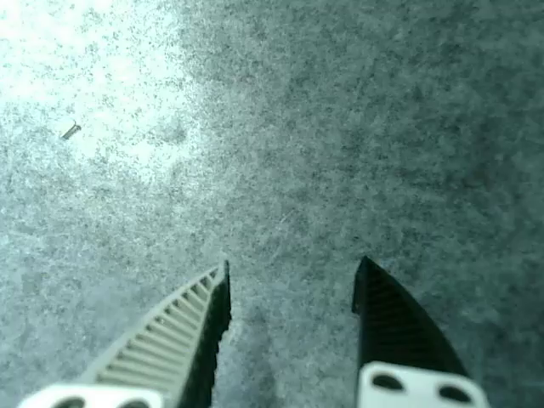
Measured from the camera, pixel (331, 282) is 13.0 cm away.
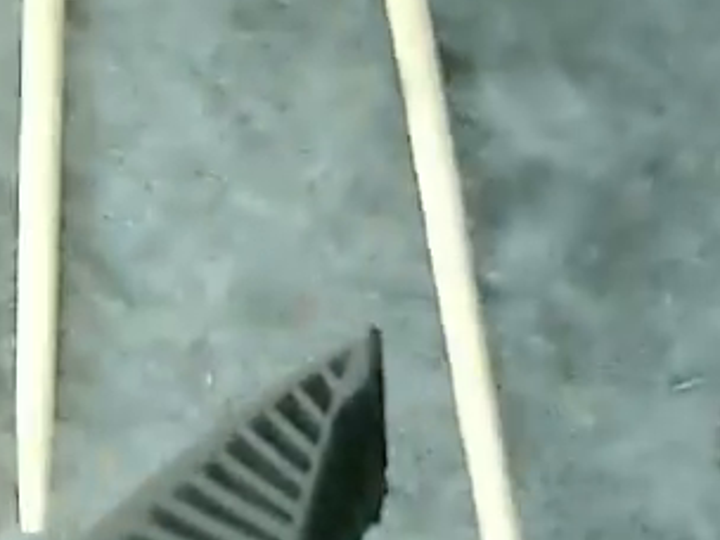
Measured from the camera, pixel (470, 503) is 16.8 cm away.
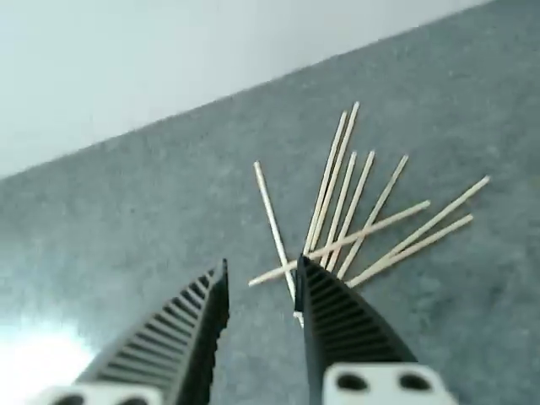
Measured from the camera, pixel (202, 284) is 10.9 cm away.
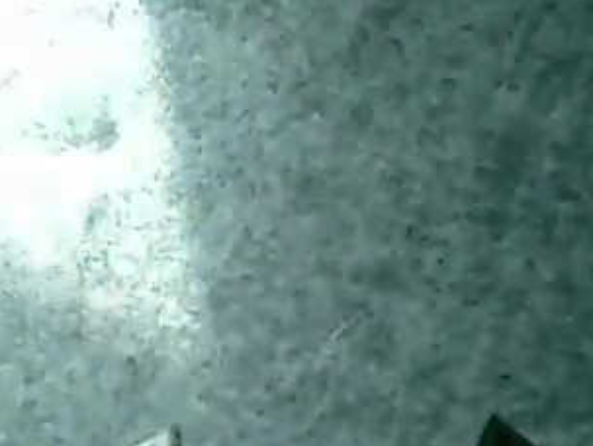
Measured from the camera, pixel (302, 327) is 13.4 cm away.
